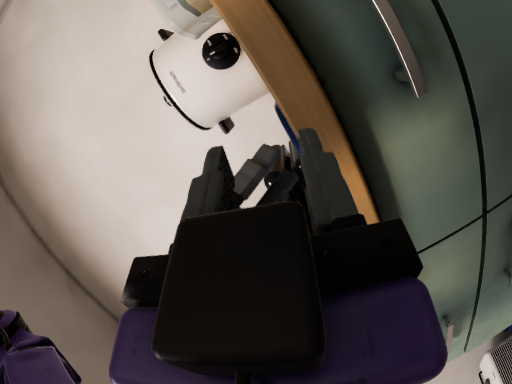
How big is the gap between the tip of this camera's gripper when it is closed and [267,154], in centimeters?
15.0

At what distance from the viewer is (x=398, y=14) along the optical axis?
0.558 feet

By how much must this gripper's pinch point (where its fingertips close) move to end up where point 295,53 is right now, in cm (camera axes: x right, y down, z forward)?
(2.6, -8.8, 2.1)

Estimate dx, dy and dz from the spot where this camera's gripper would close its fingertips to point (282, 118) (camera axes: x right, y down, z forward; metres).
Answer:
(0.022, -0.052, 0.092)

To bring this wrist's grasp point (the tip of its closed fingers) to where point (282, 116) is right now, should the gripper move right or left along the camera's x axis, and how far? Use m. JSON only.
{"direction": "right", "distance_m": 0.022}

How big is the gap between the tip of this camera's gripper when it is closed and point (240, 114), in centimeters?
67.8

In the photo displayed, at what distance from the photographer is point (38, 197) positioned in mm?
1058

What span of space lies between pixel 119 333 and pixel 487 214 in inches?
16.87

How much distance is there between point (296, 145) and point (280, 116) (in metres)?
0.034

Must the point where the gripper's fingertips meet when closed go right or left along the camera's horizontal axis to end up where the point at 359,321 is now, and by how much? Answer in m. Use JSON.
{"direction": "right", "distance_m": 0.019}

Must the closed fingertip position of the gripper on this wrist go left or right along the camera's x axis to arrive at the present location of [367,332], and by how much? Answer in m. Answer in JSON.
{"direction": "right", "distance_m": 0.021}

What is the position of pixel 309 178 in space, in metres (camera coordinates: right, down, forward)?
(0.024, -0.006, 0.110)

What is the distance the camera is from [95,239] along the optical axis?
1.131m

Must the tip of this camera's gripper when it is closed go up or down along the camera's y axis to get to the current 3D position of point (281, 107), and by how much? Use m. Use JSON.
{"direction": "up", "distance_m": 0.048}

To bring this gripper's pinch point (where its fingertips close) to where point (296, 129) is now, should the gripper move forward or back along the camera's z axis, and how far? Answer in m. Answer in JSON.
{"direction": "forward", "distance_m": 0.050}

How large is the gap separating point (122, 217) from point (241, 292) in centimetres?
117.4

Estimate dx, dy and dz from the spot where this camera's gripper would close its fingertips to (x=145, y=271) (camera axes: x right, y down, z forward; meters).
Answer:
(-0.043, 0.050, -0.079)

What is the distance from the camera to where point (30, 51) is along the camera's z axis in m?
0.688

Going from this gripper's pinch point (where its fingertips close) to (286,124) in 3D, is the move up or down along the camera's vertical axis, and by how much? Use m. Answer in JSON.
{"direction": "up", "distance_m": 0.046}

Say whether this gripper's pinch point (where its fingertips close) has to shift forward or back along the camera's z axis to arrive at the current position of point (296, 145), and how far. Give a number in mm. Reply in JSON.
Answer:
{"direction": "forward", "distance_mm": 97}
